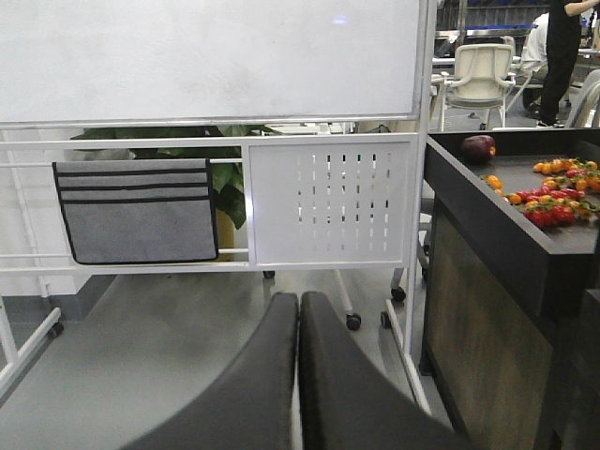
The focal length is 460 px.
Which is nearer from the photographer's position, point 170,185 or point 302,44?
point 302,44

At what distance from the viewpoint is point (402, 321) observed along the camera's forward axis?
168.8 centimetres

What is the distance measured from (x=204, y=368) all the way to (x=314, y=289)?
60.9 cm

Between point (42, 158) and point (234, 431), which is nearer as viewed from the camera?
point (234, 431)

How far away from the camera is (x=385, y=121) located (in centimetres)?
116.3

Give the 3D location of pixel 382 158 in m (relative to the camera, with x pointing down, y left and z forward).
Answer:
(-0.133, -0.216, 1.192)

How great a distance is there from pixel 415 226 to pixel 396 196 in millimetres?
97

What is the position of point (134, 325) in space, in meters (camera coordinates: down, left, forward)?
(0.429, 0.607, 1.731)

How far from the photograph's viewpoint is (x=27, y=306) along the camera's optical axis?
1717 millimetres

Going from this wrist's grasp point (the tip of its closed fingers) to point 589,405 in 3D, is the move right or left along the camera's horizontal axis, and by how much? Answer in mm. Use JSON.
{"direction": "right", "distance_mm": 371}

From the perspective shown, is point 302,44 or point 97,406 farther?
point 97,406

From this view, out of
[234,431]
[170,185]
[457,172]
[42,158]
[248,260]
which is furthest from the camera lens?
[42,158]

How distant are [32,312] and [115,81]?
1.059m

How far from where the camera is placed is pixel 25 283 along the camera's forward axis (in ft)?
5.548

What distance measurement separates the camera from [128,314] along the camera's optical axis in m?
1.803

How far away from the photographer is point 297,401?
0.128 meters

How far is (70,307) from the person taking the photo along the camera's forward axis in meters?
1.756

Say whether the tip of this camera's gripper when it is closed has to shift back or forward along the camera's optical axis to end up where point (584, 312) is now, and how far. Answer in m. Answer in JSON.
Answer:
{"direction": "forward", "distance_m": 0.435}

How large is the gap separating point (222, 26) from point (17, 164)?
0.778 metres

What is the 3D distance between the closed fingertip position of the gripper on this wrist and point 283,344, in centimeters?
3.2

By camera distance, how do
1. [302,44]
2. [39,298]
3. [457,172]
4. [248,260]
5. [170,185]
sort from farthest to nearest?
[39,298], [248,260], [170,185], [302,44], [457,172]

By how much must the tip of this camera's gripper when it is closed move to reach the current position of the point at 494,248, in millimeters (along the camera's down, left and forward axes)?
(36, -337, 676)

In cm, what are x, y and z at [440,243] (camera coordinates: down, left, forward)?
(8.7, -37.8, 123.3)

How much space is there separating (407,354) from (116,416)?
85.9cm

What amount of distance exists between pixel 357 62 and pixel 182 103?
440 millimetres

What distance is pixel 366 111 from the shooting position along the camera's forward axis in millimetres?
1159

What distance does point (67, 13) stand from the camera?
107.8 cm
